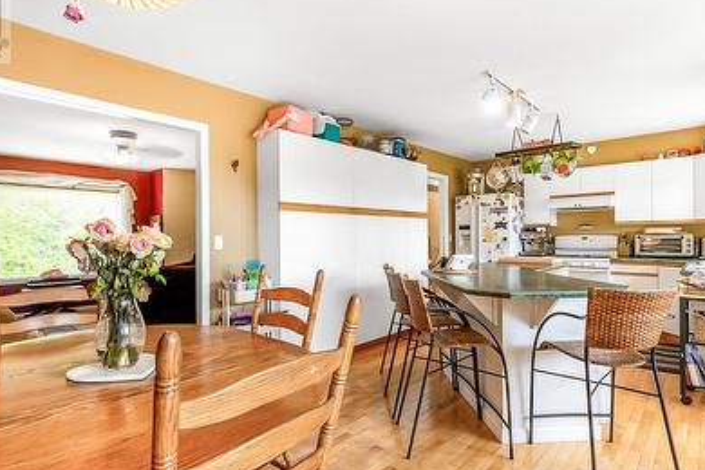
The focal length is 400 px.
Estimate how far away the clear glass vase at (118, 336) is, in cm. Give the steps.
Endpoints: (121, 293), (120, 369)
Actual size ≈ 24.4 cm
Size in pixels = √((121 − 120)² + (369 − 293)²) = 76 px
Distance = focal length × actual size / size in pixels = 400 × 24.4 / 76 = 128.4 cm
